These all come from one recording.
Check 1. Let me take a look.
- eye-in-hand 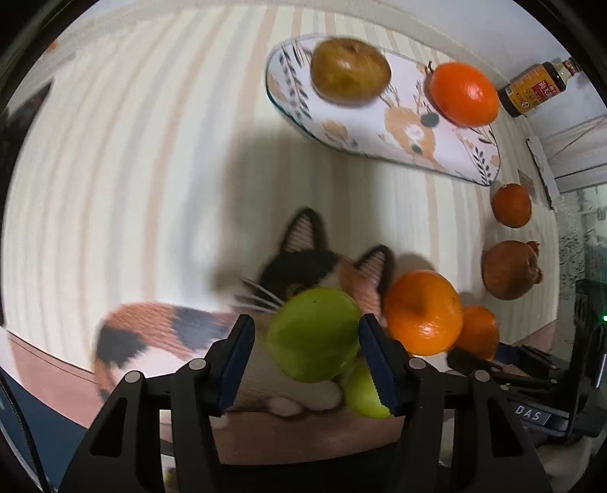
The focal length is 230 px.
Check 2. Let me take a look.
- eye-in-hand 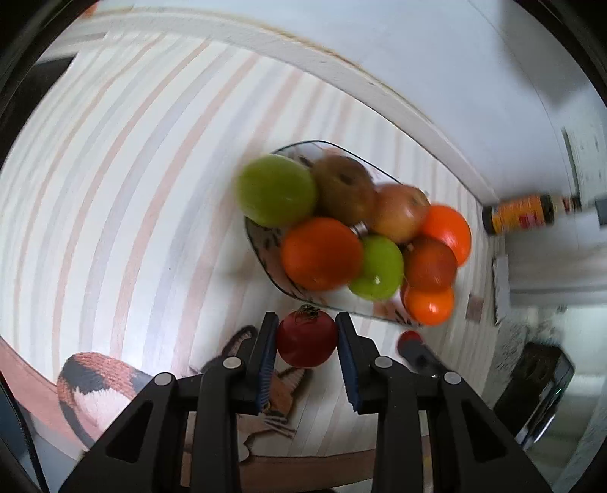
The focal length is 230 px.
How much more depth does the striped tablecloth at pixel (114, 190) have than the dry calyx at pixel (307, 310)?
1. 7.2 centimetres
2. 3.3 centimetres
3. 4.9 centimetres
3. 4.9 centimetres
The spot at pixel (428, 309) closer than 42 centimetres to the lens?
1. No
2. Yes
2. Yes
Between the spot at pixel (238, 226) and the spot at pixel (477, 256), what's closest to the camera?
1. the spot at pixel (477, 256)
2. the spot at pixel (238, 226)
2. the spot at pixel (238, 226)
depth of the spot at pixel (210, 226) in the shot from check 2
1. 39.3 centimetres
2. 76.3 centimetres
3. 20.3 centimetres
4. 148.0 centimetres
3. 20.3 centimetres
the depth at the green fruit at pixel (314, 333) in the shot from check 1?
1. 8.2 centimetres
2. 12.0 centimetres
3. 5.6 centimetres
2. 12.0 centimetres
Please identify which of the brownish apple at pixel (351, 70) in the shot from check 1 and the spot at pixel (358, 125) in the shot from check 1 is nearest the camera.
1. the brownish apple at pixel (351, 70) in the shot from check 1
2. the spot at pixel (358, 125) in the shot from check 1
1. the brownish apple at pixel (351, 70) in the shot from check 1
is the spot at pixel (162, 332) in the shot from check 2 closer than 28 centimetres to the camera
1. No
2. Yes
2. Yes
